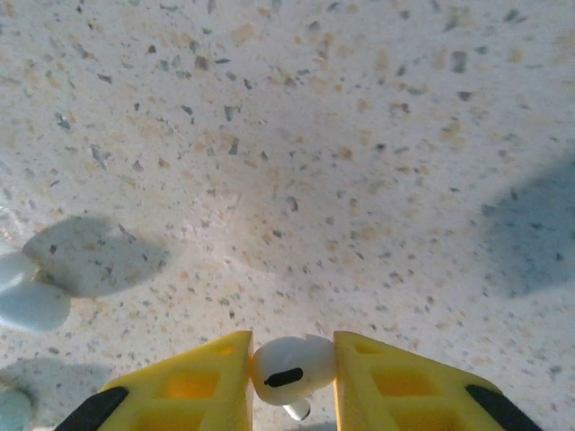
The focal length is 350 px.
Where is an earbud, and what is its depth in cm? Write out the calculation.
Position in the image: (292, 367)
Edge pixels: (271, 404), (312, 335)
Span in the image = sqrt((312 - 271)^2 + (404 - 335)^2) = 80 px
Real span ≈ 1.9 cm
Depth = focal length * real span / span in the image = 350 * 1.9 / 80 = 8.3 cm
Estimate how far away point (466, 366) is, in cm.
12.3
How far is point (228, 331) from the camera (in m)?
0.12
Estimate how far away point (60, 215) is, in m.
0.10
